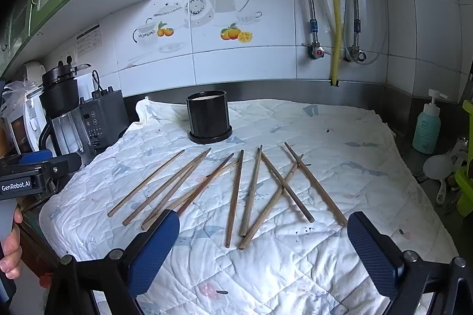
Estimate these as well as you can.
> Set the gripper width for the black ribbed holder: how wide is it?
99 mm.
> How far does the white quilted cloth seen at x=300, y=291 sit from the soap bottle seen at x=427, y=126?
465 mm.
